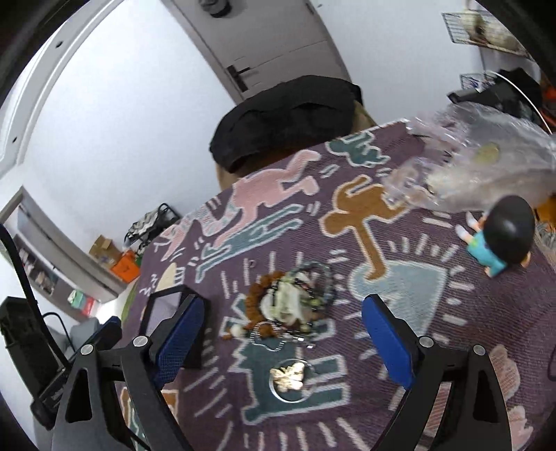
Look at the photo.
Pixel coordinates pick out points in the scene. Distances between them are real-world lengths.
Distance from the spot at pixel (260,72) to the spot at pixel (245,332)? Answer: 161.5 cm
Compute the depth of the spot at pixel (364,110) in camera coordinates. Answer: 51.8 cm
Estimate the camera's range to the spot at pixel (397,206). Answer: 26.8 cm
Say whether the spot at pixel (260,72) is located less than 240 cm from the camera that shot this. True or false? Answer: True
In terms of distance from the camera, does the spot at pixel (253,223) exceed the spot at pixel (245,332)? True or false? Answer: True
